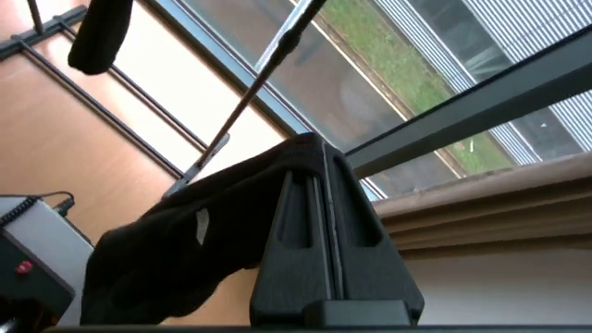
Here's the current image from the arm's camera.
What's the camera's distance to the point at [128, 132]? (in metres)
1.124 metres from the camera.
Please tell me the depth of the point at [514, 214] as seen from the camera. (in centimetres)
It's roughly 91.3 centimetres from the lens.
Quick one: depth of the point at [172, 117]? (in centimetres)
Roughly 121.6 centimetres.
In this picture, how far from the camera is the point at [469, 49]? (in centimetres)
Depth: 93.2 centimetres.
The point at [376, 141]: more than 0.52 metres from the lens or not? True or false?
True
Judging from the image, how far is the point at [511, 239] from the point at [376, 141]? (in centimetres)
57.3 centimetres or so.
